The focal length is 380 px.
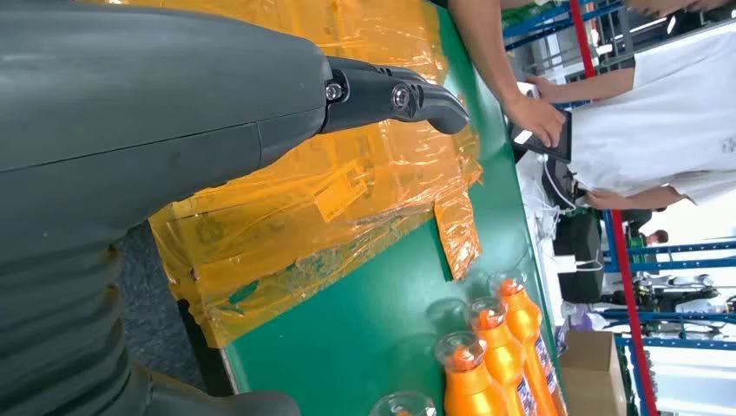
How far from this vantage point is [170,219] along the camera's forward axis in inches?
9.24
